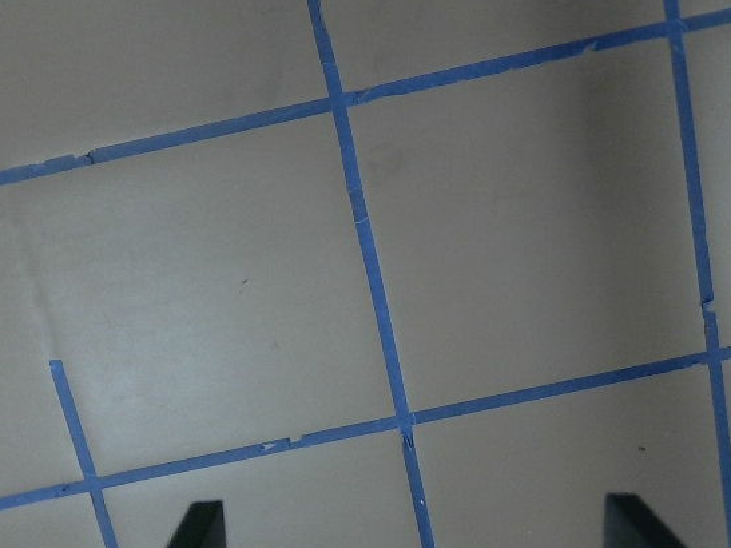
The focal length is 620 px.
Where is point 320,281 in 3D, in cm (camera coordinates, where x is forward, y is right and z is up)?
(45.5, -3.3, -0.5)

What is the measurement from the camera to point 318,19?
427 millimetres

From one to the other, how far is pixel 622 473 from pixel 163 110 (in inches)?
17.18

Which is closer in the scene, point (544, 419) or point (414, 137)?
point (414, 137)

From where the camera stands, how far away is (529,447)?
476 mm

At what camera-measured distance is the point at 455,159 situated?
1.452 ft

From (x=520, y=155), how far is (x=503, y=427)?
0.203 m

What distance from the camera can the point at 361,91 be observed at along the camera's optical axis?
0.435 metres

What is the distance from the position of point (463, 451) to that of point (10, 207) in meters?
0.379

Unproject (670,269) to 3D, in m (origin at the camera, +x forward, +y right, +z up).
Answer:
(0.456, 0.223, 0.003)

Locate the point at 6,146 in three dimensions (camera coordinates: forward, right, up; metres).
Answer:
(0.438, -0.253, 0.090)

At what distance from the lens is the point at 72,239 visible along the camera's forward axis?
44.8 cm

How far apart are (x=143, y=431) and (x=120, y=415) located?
0.021 meters

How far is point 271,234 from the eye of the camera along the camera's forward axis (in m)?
0.449

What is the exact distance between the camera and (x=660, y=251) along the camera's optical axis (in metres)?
0.454

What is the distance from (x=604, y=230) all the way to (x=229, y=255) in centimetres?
27.3

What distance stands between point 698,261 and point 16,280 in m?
0.498

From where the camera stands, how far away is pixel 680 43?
1.417 feet

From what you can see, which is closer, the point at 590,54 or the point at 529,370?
the point at 590,54

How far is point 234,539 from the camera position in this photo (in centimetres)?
48.6

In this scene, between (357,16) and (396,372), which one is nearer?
(357,16)
